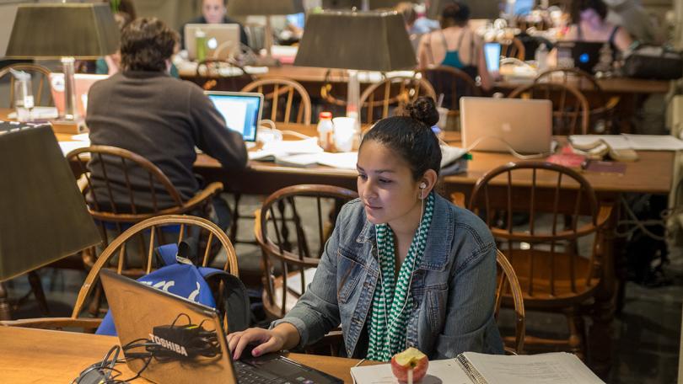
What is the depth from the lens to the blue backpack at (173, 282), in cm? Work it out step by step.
Edge pixels: (96, 328), (250, 324)
Real size across the view ≈ 34.9 cm
Size in pixels = sqrt((250 - 96)^2 + (328 - 324)^2) = 154 px
Focal length ≈ 850 px
Distance = focal length * real size / size in pixels = 850 * 34.9 / 154 = 192.6 cm
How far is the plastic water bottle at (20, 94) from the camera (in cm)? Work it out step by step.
Edge pixels: (20, 70), (26, 121)
Real size across the view ≈ 24.5 cm
Size in pixels = sqrt((26 - 20)^2 + (121 - 70)^2) = 51 px
Distance = focal length * real size / size in pixels = 850 * 24.5 / 51 = 408.3 cm
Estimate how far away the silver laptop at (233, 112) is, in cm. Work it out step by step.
Edge pixels: (206, 95), (263, 95)
Real size across the view ≈ 24.8 cm
Size in pixels = 263 - 206 = 57 px
Distance = focal length * real size / size in pixels = 850 * 24.8 / 57 = 369.8 cm
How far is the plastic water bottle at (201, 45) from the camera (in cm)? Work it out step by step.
Edge pixels: (200, 30), (201, 61)
Real size across the view ≈ 22.2 cm
Size in pixels = sqrt((201 - 200)^2 + (61 - 30)^2) = 31 px
Distance = focal length * real size / size in pixels = 850 * 22.2 / 31 = 608.7 cm
